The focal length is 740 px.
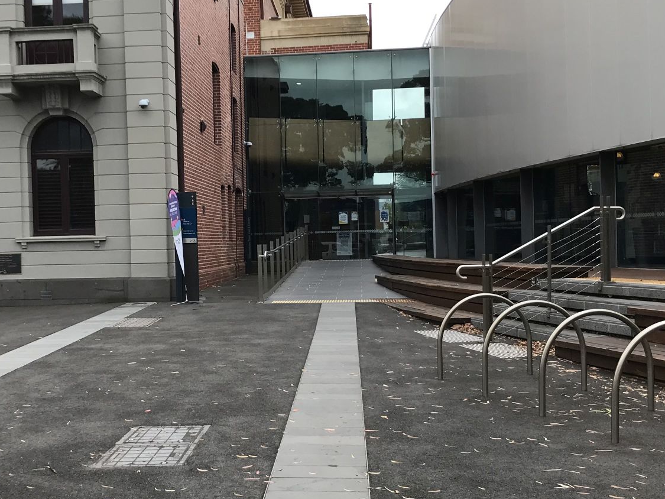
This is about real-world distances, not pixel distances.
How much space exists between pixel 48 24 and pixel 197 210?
578 cm

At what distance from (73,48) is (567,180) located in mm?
11395

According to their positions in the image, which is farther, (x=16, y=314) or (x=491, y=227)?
(x=491, y=227)

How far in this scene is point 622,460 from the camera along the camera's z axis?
5544mm

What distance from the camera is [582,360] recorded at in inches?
306

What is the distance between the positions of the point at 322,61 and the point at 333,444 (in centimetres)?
2513

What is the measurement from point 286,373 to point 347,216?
2121cm

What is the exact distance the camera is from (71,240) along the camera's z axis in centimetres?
1676

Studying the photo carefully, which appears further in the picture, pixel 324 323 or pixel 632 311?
pixel 324 323

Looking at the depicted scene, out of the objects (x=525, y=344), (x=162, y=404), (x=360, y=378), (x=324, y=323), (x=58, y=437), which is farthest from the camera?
(x=324, y=323)

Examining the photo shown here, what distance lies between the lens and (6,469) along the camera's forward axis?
5103 millimetres

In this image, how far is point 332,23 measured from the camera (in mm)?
34186

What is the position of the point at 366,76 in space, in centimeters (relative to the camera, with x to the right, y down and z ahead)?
(126, -676, 2940)

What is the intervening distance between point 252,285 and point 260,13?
1433cm

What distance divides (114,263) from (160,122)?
3.44 metres

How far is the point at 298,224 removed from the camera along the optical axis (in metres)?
29.6

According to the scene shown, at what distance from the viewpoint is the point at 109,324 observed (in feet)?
42.9

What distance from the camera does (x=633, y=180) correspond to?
47.4 ft

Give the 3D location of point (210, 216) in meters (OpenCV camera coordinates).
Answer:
(-3.58, -0.97, 21.32)

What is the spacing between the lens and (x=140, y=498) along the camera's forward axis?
15.0 ft

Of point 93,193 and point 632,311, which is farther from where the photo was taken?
point 93,193

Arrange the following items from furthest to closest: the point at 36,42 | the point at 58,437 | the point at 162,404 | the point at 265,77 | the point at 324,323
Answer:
the point at 265,77 > the point at 36,42 > the point at 324,323 > the point at 162,404 > the point at 58,437

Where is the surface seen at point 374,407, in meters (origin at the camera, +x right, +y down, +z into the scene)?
(0.39, 1.50, 7.12)
